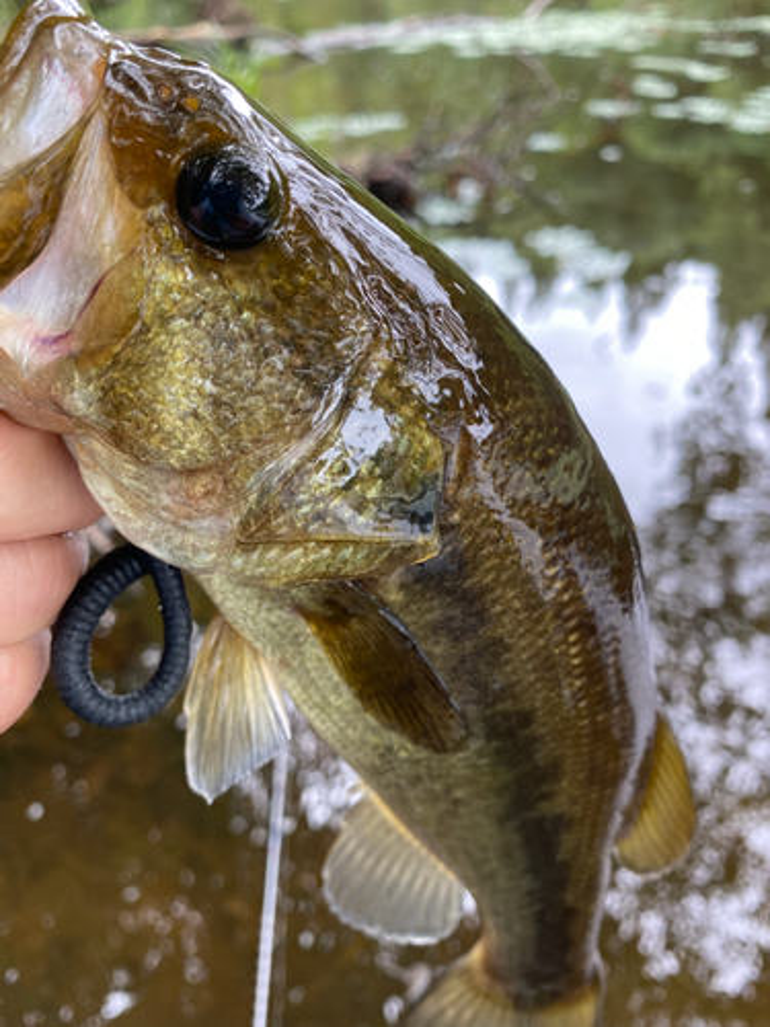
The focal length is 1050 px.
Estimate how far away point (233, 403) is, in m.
0.197
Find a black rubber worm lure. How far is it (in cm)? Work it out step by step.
Location: (87, 625)
Opposite edges: (97, 724), (142, 551)
Size in pixels = √((142 − 97)² + (724 − 551)²) = 179 px
True size ≈ 3.8 cm
Distance from the camera = focal length × true size / size in pixels = 1050 × 3.8 / 179 = 22.3 cm
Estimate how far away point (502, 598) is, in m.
0.229
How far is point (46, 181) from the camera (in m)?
0.174
